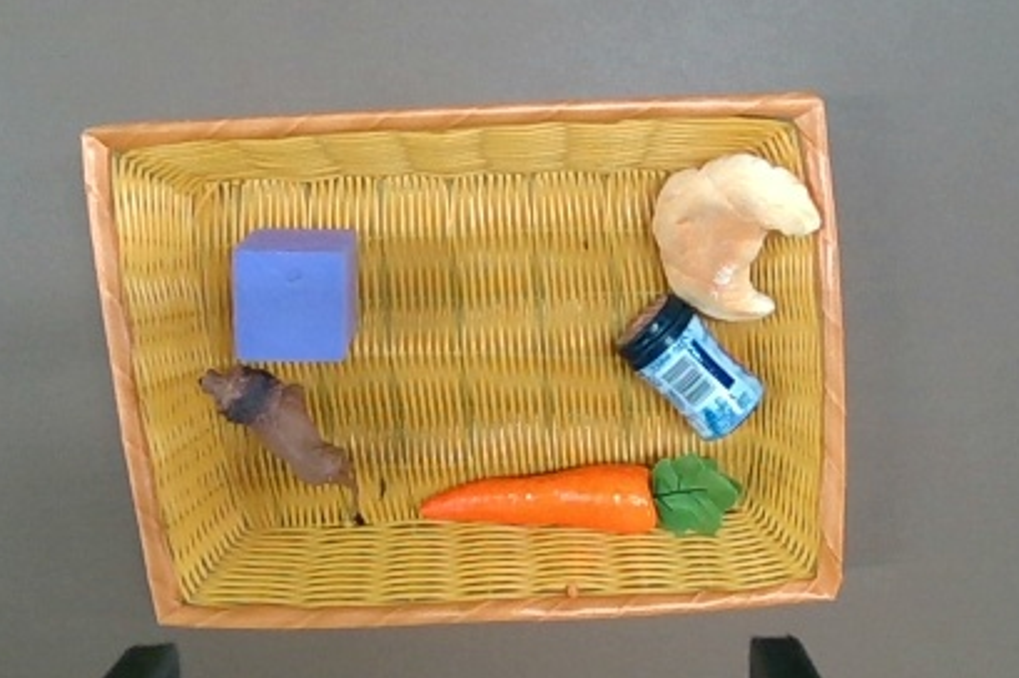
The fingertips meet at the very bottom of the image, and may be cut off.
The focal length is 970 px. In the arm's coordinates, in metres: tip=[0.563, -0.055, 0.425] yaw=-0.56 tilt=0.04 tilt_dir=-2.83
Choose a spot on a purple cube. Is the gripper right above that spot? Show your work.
Purple cube: pixel (292, 272)
Where the gripper would land: (527, 299)
Offset right in the image ≈ -0.123 m
Offset up in the image ≈ 0.025 m
Image right, in the arm's axes = (cos(yaw), sin(yaw)) = (cos(-0.56), sin(-0.56)) = (0.847, -0.531)
Image up, in the arm's axes = (-sin(yaw), cos(yaw)) = (0.531, 0.847)
Move = offset right · image right + offset up · image up = -0.123 · (0.847, -0.531) + 0.025 · (0.531, 0.847) = (-0.091, 0.086) m
New position = tip + move = (0.563, -0.055) + (-0.091, 0.086) = (0.472, 0.031) m
Length of the move = √((-0.091)² + 0.086²) = 0.125 m
Lined up (within 0.02 m)? 0.125 ≥ 0.02, so no
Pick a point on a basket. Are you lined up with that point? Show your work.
Basket: pixel (497, 218)
Where the gripper would land: (527, 299)
Offset right in the image ≈ -0.018 m
Offset up in the image ≈ 0.049 m
Image right, in the arm's axes = (cos(yaw), sin(yaw)) = (cos(-0.56), sin(-0.56)) = (0.847, -0.531)
Image up, in the arm's axes = (-sin(yaw), cos(yaw)) = (0.531, 0.847)
Move = offset right · image right + offset up · image up = -0.018 · (0.847, -0.531) + 0.049 · (0.531, 0.847) = (0.011, 0.051) m
New position = tip + move = (0.563, -0.055) + (0.011, 0.051) = (0.574, -0.004) m
Length of the move = √(0.011² + 0.051²) = 0.052 m
Lined up (within 0.02 m)? 0.052 ≥ 0.02, so no
